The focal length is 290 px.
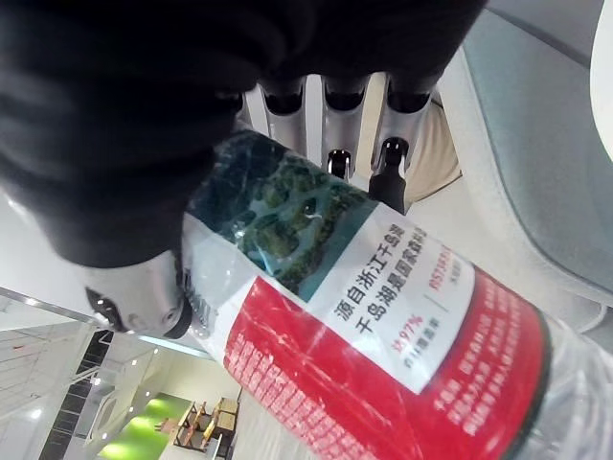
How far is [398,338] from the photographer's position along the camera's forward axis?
67 mm

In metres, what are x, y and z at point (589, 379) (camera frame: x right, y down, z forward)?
(0.067, 0.033, 0.065)

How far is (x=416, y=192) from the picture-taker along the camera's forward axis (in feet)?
2.57

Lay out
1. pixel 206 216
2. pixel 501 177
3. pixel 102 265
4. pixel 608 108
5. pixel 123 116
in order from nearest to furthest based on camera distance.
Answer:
pixel 123 116
pixel 102 265
pixel 206 216
pixel 608 108
pixel 501 177

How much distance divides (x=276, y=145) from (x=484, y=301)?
0.241 ft

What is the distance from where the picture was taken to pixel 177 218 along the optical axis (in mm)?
66

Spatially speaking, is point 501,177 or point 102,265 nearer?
point 102,265

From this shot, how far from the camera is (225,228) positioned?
0.272 ft

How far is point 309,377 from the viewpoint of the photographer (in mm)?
70

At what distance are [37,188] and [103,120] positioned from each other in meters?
0.02

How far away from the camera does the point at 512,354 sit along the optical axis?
67 mm

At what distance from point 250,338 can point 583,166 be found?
55.2cm

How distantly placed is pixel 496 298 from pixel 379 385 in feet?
0.13

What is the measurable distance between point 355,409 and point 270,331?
1.05 inches

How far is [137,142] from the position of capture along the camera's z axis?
1.85 inches

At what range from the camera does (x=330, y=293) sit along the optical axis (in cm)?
7.2

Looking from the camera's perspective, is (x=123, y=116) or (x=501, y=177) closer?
(x=123, y=116)

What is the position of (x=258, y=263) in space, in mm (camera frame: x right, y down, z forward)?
(-11, 6, 78)

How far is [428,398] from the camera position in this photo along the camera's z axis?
0.06 meters

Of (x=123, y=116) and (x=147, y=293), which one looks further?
(x=147, y=293)

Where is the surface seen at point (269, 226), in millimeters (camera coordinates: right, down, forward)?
(-8, -3, 81)

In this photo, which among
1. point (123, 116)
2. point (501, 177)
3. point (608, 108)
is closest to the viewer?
point (123, 116)

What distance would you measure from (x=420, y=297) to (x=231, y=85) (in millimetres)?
62
